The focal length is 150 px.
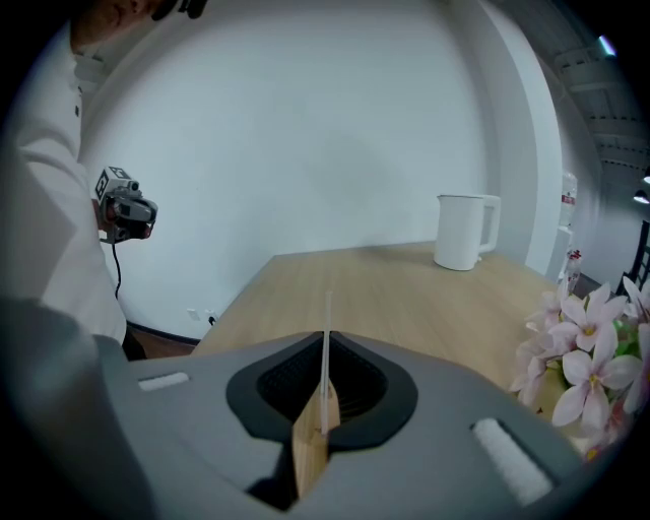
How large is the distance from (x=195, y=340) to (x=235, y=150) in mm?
1512

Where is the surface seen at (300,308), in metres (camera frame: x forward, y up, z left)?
(0.367, -0.125, 0.064)

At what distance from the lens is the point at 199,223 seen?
2.132ft

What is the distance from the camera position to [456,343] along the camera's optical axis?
20.7cm

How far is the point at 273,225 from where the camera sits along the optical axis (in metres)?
0.648

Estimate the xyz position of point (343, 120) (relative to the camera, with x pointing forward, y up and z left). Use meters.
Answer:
(0.480, 0.538, -0.070)

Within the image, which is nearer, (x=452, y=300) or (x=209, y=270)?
(x=452, y=300)

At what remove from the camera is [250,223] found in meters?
0.647

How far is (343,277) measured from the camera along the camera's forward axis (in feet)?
1.567

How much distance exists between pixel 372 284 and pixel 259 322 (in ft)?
1.028

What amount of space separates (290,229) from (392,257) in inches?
17.06

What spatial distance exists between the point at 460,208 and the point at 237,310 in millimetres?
668

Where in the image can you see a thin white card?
(326, 350)

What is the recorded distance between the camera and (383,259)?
1.812ft

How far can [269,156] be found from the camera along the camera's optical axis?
1.774 feet

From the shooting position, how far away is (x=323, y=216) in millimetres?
627

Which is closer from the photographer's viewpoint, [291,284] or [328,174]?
[291,284]

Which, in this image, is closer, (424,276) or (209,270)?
(424,276)
